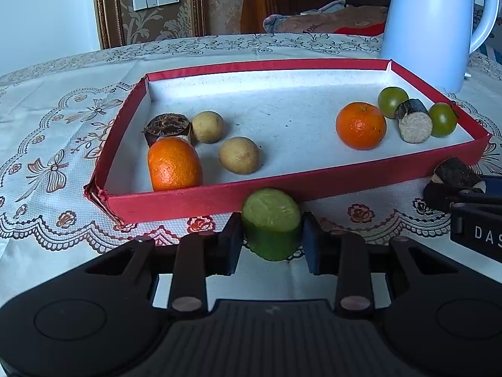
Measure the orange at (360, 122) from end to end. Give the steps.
Actual span ≈ 4.0 cm
Endpoints: (358, 149), (363, 102)
Apparent span = √((363 - 358)² + (149 - 102)²) = 47 px
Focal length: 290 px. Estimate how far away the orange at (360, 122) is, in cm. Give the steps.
Depth = focal length · actual span / apparent span = 290 · 4.0 / 47 = 24.7 cm
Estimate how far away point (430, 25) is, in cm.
33.9
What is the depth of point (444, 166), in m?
0.184
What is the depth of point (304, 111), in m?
0.298
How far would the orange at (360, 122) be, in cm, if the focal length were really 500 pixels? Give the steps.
Depth = focal length · actual span / apparent span = 500 · 4.0 / 47 = 42.6 cm
